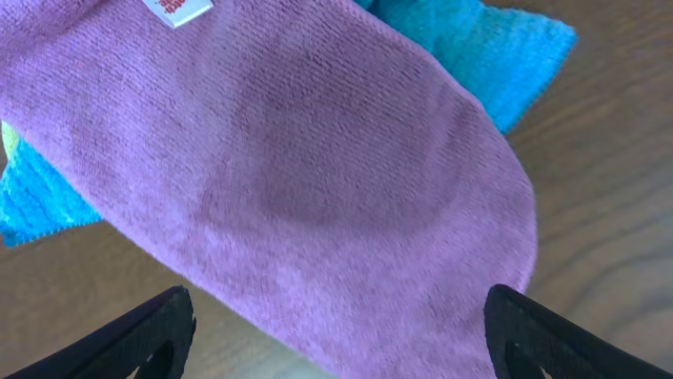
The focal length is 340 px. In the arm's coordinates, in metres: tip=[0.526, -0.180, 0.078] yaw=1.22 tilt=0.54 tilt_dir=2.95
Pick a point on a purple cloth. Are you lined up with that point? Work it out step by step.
Purple cloth: at (269, 138)
Spot straight below the gripper: (346, 280)
Offset right in the picture ≈ -0.030 m
Offset up in the picture ≈ 0.061 m
Picture right, in the arm's axes = (cos(yaw), sin(yaw)) = (cos(1.22), sin(1.22)) = (0.344, 0.939)
Picture up, in the arm's axes = (-sin(yaw), cos(yaw)) = (-0.939, 0.344)
Move = offset right × picture right + offset up × picture up = -0.030 × (0.344, 0.939) + 0.061 × (-0.939, 0.344) = (-0.068, -0.007) m
Target = tip + move = (0.526, -0.180) + (-0.068, -0.007) = (0.458, -0.187) m
Distance to move = √((-0.068)² + (-0.007)²) = 0.068 m
Lined up (within 0.02 m)? 0.068 ≥ 0.02, so no
